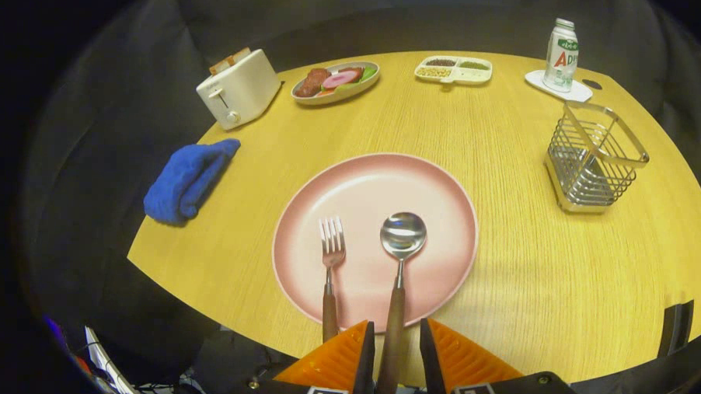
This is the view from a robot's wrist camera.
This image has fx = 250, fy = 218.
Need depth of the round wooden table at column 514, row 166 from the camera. 0.270 m
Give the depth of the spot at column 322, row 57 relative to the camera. 0.756 m
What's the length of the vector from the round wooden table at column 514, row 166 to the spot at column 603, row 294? 0.208 m
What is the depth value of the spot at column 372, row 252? 0.250 m
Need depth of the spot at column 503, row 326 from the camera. 0.162 m
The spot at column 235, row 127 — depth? 0.558 m
